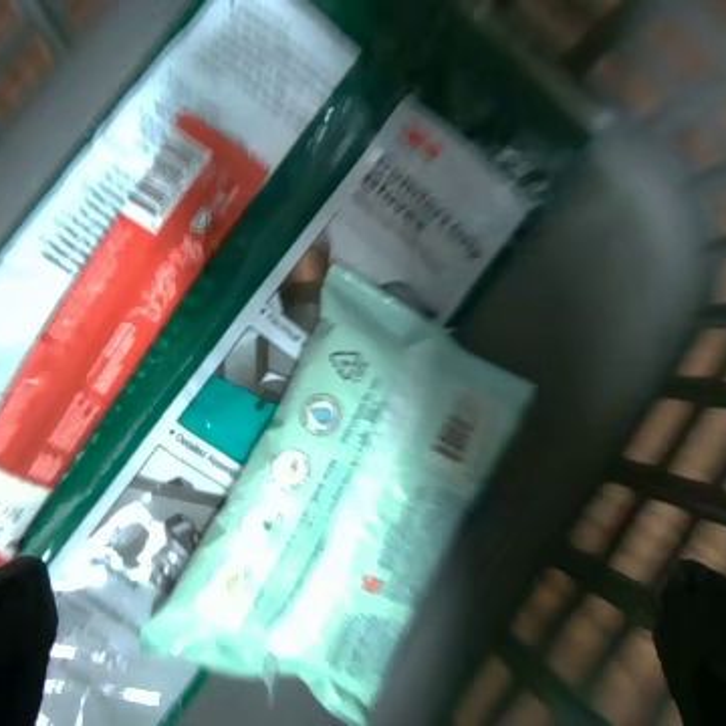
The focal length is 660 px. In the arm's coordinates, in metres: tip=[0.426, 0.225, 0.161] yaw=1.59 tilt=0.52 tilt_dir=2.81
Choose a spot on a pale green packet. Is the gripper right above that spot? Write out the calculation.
Pale green packet: pixel (378, 450)
Going straight down, the gripper lands at: (277, 480)
Offset right in the picture ≈ 0.033 m
Offset up in the picture ≈ 0.008 m
Picture right, in the arm's axes = (cos(yaw), sin(yaw)) = (cos(1.59), sin(1.59)) = (-0.019, 1.000)
Picture up, in the arm's axes = (-sin(yaw), cos(yaw)) = (-1.000, -0.019)
Move = offset right · picture right + offset up · picture up = 0.033 · (-0.019, 1.000) + 0.008 · (-1.000, -0.019) = (-0.009, 0.033) m
Target = tip + move = (0.426, 0.225) + (-0.009, 0.033) = (0.417, 0.258) m
Distance to move = √((-0.009)² + 0.033²) = 0.034 m
Lined up (within 0.02 m)? 0.034 ≥ 0.02, so no
